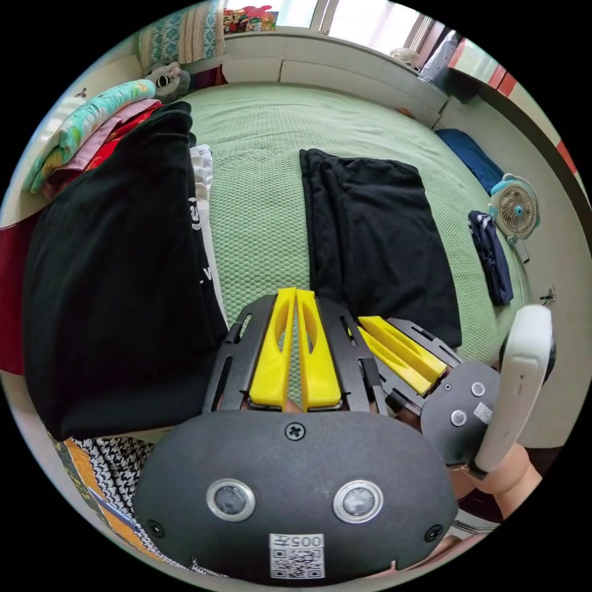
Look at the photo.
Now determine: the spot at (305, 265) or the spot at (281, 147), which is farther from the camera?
spot at (281, 147)
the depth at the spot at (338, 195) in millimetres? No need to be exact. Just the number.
238
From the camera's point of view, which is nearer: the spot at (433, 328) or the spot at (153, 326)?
spot at (153, 326)
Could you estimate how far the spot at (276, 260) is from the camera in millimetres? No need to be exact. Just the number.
223
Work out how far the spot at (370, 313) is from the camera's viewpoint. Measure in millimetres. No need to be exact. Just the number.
225
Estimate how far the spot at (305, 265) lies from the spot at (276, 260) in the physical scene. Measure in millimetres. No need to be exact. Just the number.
39
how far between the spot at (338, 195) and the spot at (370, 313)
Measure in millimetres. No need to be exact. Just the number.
185
